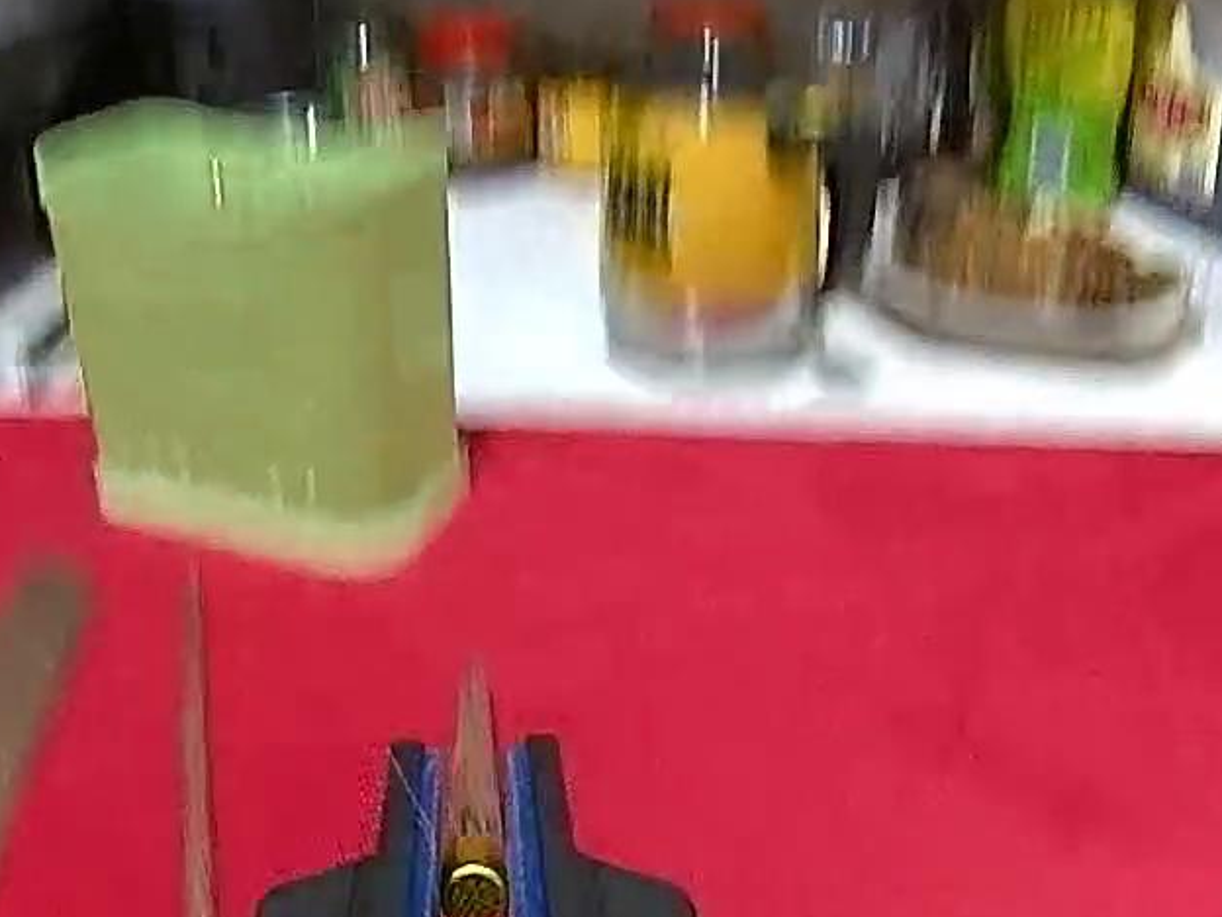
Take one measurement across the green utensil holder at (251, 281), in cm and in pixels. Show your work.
True span ≈ 14.2 cm
Edges: (74, 348), (449, 326)
Apparent span = √((449 − 74)² + (348 − 326)²) = 376 px
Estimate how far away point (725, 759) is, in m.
0.33
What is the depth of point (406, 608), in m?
0.40
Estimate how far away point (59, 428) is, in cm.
53.4
